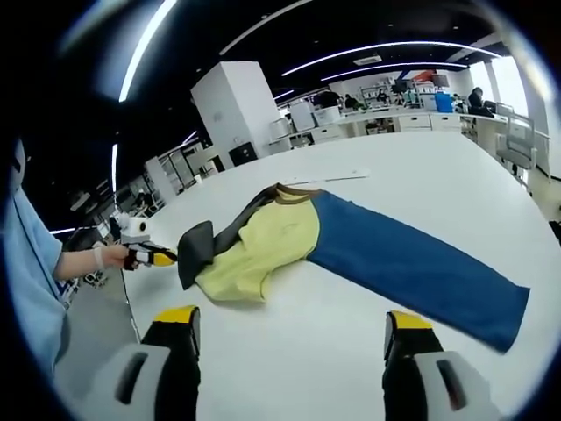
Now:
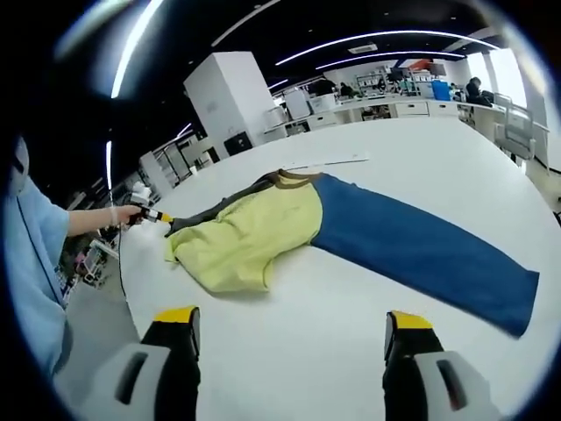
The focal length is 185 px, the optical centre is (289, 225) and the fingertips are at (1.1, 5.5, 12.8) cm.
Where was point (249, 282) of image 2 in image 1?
[247, 292]
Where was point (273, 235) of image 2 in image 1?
[272, 249]
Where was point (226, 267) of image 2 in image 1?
[227, 278]
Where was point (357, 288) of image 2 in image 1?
[349, 302]
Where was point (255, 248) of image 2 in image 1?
[254, 261]
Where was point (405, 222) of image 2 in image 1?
[398, 240]
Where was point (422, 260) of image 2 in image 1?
[413, 277]
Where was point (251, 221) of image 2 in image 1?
[251, 235]
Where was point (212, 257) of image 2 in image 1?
[215, 268]
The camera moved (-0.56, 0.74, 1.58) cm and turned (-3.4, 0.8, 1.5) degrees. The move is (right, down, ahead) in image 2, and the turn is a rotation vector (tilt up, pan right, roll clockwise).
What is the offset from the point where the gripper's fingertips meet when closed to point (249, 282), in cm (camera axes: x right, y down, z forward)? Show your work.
Same point in image 1: (247, 292)
Lens distortion: small
With the camera's turn undone = (247, 292) rotated by (3.4, -0.8, -1.5) degrees = (247, 281)
Shift in x = 247 - 249 = -2 px, too small to triangulate
Estimated depth ≈ 19.7 cm
Right of the camera ≈ -4.5 cm
Down from the camera ≈ 6.3 cm
From the fingertips = (right, down, depth) - fingertips = (-4.5, 6.3, 19.7) - (1.1, 5.5, 12.8) = (-5.6, 0.8, 6.9) cm
Between the fingers? no
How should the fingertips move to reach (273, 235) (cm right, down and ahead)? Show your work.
Same point in image 1: (272, 249)
Lens distortion: small
With the camera's turn undone = (272, 249) rotated by (3.4, -0.8, -1.5) degrees = (270, 238)
Shift in x = 270 - 273 = -3 px, too small to triangulate
Estimated depth ≈ 28.0 cm
Right of the camera = (x - centre x) * depth / focal length = (273 - 289) * 28.0 / 185 = -2.4 cm
Down from the camera = (y - centre y) * depth / focal length = (235 - 225) * 28.0 / 185 = 1.5 cm
From the fingertips = (right, down, depth) - fingertips = (-2.4, 1.5, 28.0) - (1.1, 5.5, 12.8) = (-3.5, -4.0, 15.2) cm
Between the fingers? no
